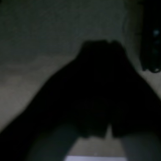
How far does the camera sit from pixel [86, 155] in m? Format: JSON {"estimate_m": 1.071}
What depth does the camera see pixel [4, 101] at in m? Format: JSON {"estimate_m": 0.953}
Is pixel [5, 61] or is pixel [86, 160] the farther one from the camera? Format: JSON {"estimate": "pixel [86, 160]"}
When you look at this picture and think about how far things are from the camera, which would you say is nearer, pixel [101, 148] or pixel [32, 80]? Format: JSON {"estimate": "pixel [32, 80]"}
